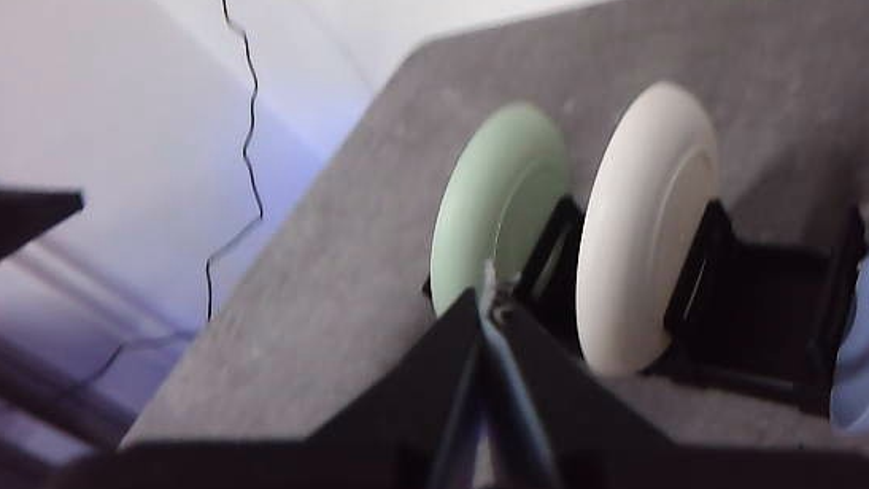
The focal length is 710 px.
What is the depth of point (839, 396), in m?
0.421
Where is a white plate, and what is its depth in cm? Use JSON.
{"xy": [656, 181], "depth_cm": 41.1}
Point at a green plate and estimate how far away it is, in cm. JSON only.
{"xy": [512, 173], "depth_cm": 52.4}
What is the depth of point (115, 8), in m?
1.441
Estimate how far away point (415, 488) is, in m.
0.065
